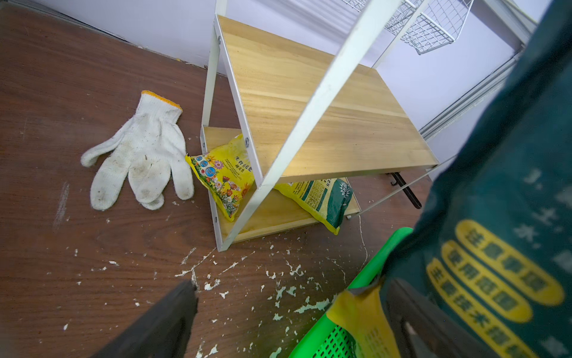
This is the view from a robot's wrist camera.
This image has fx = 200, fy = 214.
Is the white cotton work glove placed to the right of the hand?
no
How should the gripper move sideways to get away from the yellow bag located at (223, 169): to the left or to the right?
right
